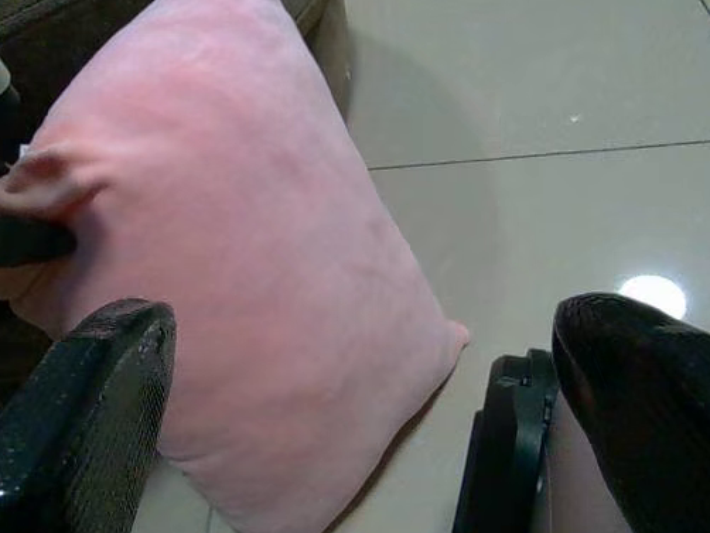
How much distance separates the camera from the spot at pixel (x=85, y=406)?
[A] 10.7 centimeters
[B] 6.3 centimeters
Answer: [B] 6.3 centimeters
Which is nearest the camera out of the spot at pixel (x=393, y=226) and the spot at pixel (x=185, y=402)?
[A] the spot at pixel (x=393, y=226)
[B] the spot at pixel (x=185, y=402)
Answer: [B] the spot at pixel (x=185, y=402)
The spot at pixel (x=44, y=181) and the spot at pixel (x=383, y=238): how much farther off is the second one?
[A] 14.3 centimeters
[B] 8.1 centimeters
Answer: [A] 14.3 centimeters
